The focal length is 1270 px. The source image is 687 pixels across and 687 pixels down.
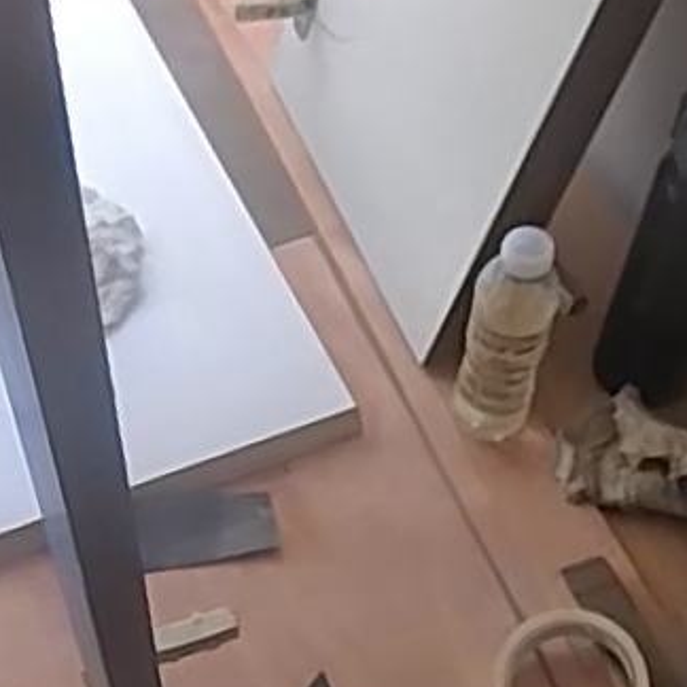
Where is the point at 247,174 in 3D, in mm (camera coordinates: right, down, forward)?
(-82, -142, 1096)

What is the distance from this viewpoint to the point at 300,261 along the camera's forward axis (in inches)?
40.40

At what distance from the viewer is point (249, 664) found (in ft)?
2.695

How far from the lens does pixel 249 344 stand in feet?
3.167

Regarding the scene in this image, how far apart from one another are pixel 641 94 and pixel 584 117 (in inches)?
4.41

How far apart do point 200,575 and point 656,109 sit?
1.510ft

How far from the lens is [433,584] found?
864mm

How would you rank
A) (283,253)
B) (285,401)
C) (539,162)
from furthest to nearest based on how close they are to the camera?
(283,253) > (285,401) > (539,162)

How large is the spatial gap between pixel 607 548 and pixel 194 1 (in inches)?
26.27

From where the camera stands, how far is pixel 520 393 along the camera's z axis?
902mm

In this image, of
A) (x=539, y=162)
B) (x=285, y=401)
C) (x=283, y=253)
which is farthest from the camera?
(x=283, y=253)

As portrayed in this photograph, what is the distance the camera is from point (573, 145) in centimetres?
85.3

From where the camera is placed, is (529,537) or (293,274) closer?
(529,537)

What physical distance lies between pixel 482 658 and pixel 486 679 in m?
0.016

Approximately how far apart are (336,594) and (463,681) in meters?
0.105

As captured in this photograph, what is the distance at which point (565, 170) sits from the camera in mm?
862

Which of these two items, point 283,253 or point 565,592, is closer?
point 565,592

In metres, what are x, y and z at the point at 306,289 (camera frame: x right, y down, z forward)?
(-0.029, -0.042, 1.005)

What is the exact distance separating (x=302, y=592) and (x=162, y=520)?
0.110m

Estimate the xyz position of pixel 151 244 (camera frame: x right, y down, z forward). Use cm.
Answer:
(-15.2, -7.7, 101.4)

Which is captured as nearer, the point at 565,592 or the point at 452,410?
the point at 565,592

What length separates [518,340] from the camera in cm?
85.5

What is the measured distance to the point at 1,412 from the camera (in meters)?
0.901
